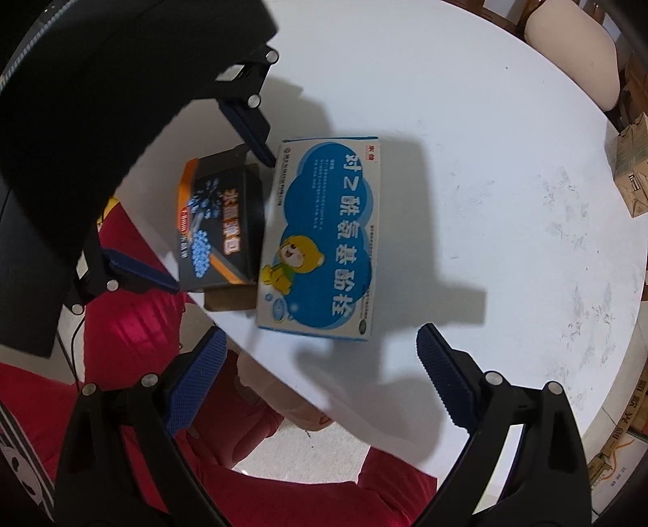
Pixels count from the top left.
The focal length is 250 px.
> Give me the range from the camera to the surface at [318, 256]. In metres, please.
Around 0.124 m
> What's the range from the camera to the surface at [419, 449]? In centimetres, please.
Around 12.3 cm
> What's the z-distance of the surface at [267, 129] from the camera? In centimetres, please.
Around 13.0 cm
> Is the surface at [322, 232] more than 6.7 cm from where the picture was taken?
Yes
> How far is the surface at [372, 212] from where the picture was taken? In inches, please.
Around 4.8 in
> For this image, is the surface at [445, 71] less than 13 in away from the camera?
Yes
